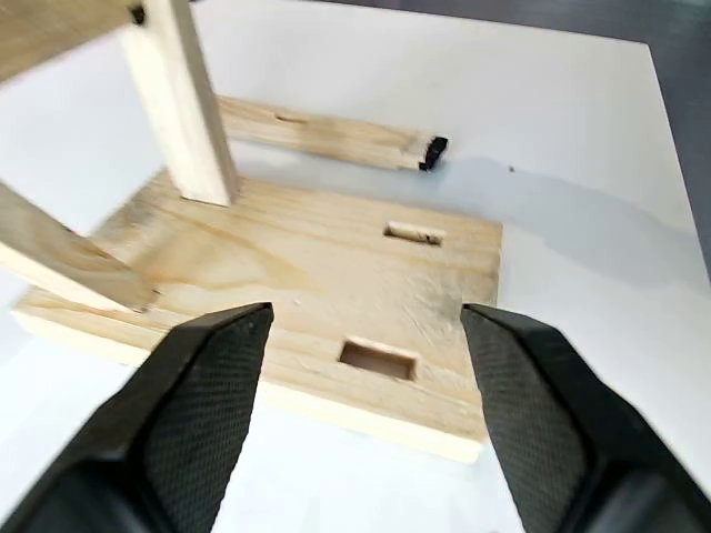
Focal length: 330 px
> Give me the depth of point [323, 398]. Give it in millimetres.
139 millimetres
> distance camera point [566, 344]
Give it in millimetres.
67 millimetres
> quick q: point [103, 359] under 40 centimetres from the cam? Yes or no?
Yes
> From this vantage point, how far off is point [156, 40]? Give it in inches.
6.1 inches
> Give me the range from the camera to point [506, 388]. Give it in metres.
0.073 metres
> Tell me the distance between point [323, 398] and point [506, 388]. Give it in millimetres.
84 millimetres
